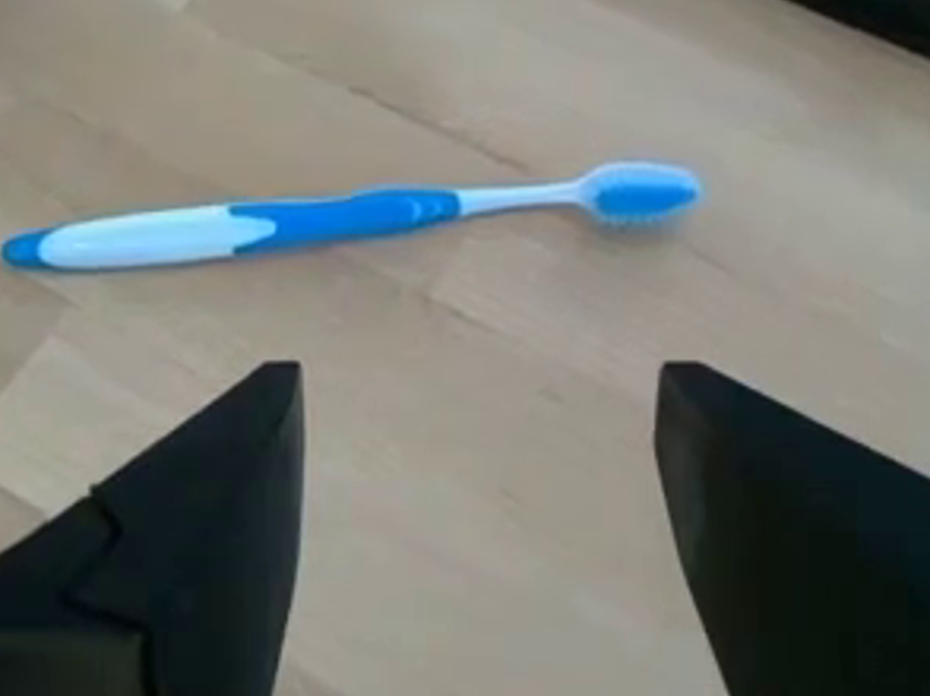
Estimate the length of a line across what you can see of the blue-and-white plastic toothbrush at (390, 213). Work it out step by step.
Physical span ≈ 18.0 cm
Endpoints: (4, 246), (697, 188)
Span in the image = √((697 - 4)² + (246 - 188)²) = 695 px
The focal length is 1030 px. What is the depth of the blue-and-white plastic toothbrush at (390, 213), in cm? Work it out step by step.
Depth = focal length × physical span / span in the image = 1030 × 18.0 / 695 = 26.7 cm
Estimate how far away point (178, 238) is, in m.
0.262
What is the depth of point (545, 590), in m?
0.232
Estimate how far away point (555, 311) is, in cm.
26.6
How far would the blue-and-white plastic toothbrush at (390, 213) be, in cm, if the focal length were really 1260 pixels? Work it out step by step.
Depth = focal length × physical span / span in the image = 1260 × 18.0 / 695 = 32.6 cm
